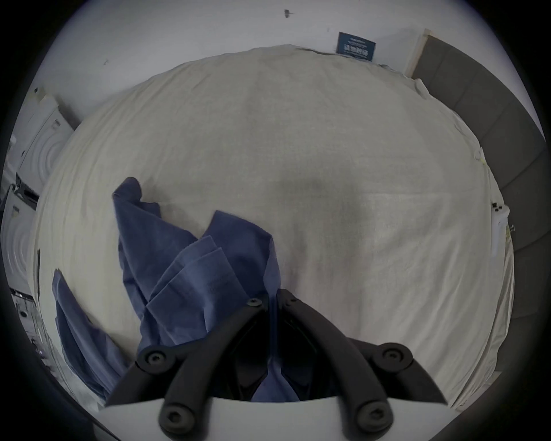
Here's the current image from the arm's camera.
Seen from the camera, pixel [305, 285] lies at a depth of 118 millimetres.
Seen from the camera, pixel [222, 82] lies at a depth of 238 millimetres.
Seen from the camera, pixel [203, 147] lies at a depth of 166 millimetres.
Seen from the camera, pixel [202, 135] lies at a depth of 174 millimetres.
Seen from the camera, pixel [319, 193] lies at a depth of 141 millimetres.
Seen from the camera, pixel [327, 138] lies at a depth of 165 millimetres.
